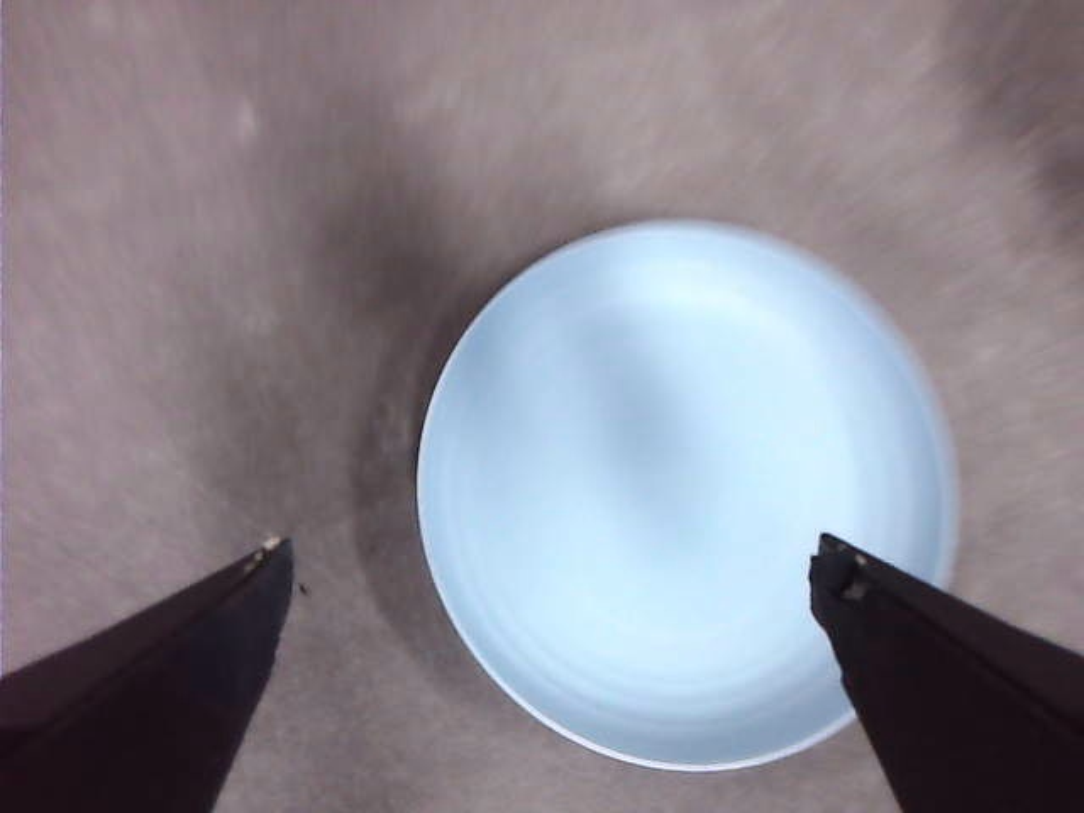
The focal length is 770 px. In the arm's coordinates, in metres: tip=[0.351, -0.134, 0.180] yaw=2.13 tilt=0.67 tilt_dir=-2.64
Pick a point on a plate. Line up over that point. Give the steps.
Plate: pixel (686, 490)
Going straight down, the gripper lands at: (535, 614)
Error right in the image ≈ 0.061 m
Error up in the image ≈ 0.049 m
Image right, in the arm's axes = (cos(yaw), sin(yaw)) = (cos(2.13), sin(2.13)) = (-0.531, 0.848)
Image up, in the arm's axes = (-sin(yaw), cos(yaw)) = (-0.848, -0.531)
Move = error right · image right + error up · image up = 0.061 · (-0.531, 0.848) + 0.049 · (-0.848, -0.531) = (-0.074, 0.026) m
New position = tip + move = (0.351, -0.134) + (-0.074, 0.026) = (0.277, -0.108) m
Length of the move = √((-0.074)² + 0.026²) = 0.078 m
Lined up before moving (within 0.02 m)? 0.078 ≥ 0.02, so no
